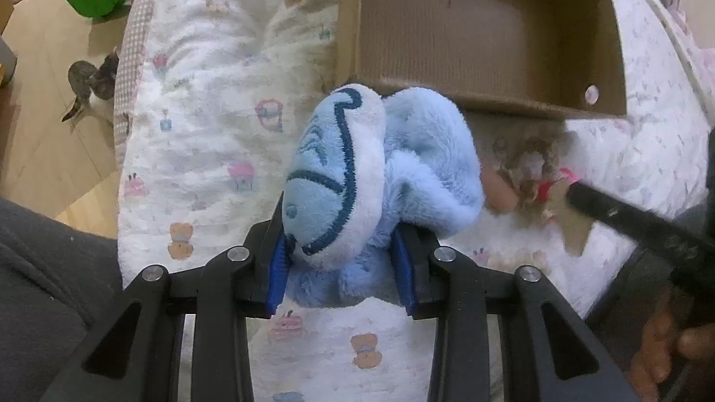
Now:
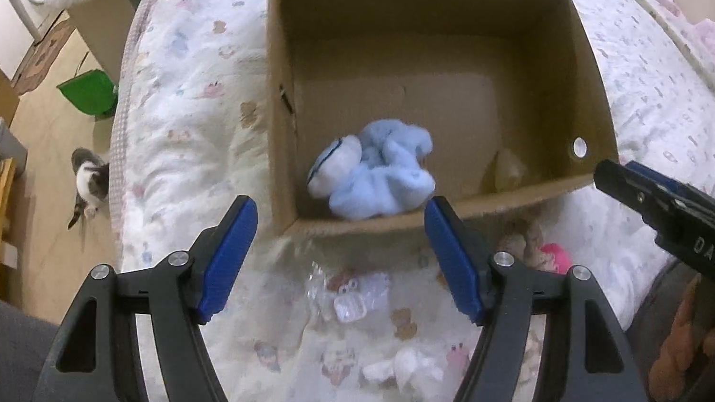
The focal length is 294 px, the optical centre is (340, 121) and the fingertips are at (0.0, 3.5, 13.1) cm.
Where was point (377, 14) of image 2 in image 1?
out of view
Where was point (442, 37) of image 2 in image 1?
out of view
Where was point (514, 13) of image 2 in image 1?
out of view
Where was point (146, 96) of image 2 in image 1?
out of view
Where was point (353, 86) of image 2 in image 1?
out of view
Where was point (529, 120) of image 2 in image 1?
[549, 58]
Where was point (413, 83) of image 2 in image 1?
out of view
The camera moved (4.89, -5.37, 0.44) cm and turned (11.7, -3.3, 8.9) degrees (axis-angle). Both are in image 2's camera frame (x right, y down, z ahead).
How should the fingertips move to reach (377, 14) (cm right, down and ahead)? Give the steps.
Match in image 1: out of view, so can't triangulate
Estimated depth: about 26.0 cm
Right of the camera: about 3.4 cm
Down from the camera: about -10.0 cm
From the fingertips = (right, down, depth) - fingertips = (3.4, -10.0, 26.0) - (0.0, 3.5, 13.1) = (3.4, -13.5, 12.9) cm
Between the fingers? no
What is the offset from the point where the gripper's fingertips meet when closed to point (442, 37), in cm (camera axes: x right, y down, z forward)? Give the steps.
Match in image 1: out of view, so can't triangulate
Estimated depth: about 29.7 cm
Right of the camera: about 11.0 cm
Down from the camera: about -9.2 cm
From the fingertips = (right, down, depth) - fingertips = (11.0, -9.2, 29.7) - (0.0, 3.5, 13.1) = (11.0, -12.7, 16.6) cm
Between the fingers? no
